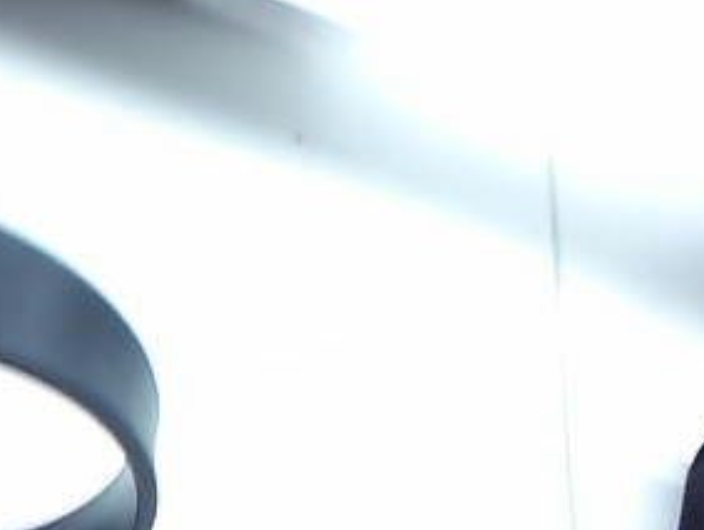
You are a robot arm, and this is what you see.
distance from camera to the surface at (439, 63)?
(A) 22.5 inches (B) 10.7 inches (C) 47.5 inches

(A)

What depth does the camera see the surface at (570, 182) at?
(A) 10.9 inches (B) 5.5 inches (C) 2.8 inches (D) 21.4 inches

(D)

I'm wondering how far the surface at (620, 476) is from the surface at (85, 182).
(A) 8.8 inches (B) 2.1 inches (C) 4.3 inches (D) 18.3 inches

(A)

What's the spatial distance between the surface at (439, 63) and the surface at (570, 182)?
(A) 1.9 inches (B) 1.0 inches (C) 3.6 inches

(C)

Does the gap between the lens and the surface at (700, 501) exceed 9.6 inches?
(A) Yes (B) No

(A)

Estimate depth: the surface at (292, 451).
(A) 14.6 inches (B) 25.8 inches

(A)

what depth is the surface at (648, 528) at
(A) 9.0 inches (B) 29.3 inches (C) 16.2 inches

(C)

